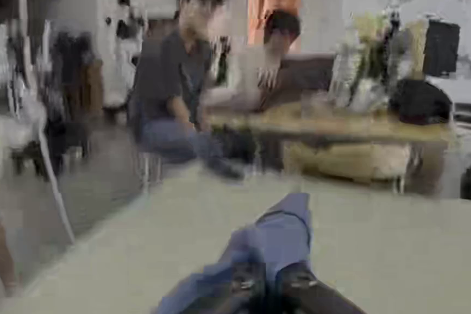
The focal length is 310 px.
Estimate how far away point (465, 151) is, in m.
1.17
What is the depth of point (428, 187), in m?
1.27
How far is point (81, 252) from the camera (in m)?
0.69
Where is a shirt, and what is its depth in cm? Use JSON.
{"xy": [170, 72], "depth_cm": 146.9}
